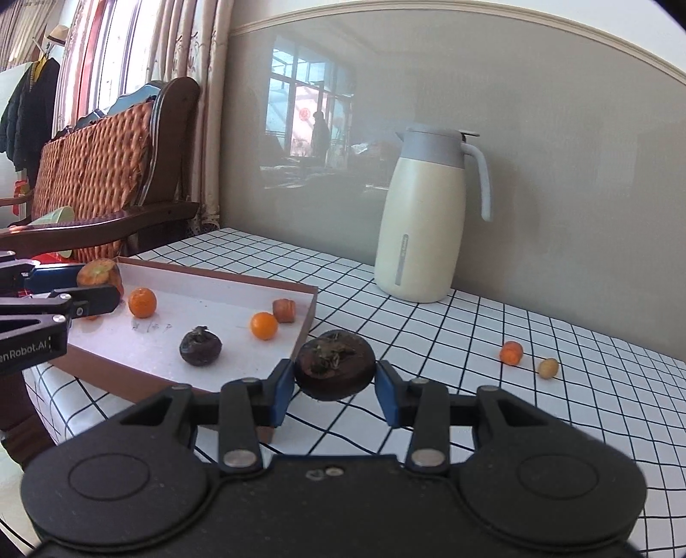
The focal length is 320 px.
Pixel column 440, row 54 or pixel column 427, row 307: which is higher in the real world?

pixel column 440, row 54

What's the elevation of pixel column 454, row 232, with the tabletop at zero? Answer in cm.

11.9 cm

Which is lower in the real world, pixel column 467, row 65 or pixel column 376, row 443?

pixel column 376, row 443

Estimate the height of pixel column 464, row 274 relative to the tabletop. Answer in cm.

2.3 cm

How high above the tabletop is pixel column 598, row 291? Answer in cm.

7.4 cm

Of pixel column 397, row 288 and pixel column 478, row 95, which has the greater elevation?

pixel column 478, row 95

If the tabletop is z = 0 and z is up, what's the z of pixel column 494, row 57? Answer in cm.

44.6 cm

